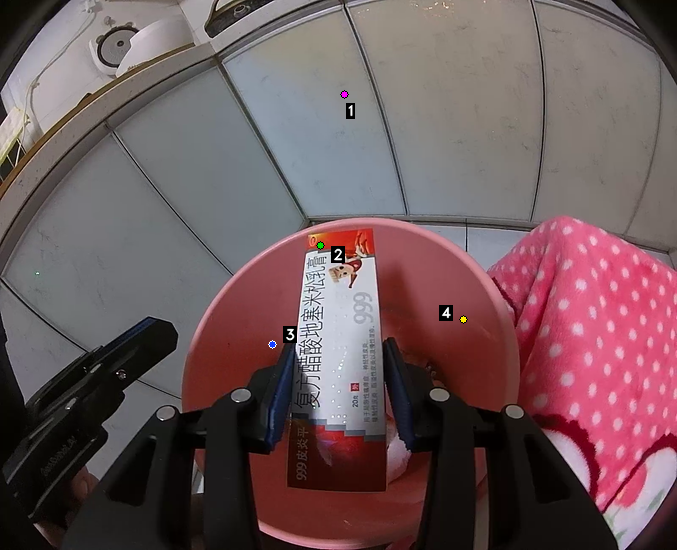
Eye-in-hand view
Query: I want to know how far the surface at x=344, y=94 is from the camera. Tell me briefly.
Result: Its depth is about 51.0 cm.
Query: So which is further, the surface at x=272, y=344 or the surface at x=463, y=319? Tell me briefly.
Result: Looks like the surface at x=272, y=344.
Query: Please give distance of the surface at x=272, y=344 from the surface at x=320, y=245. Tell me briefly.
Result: They're about 14.3 cm apart.
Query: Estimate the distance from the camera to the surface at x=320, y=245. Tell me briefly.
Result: Approximately 14.5 cm.
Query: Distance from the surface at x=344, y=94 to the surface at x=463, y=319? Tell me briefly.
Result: 59.1 cm
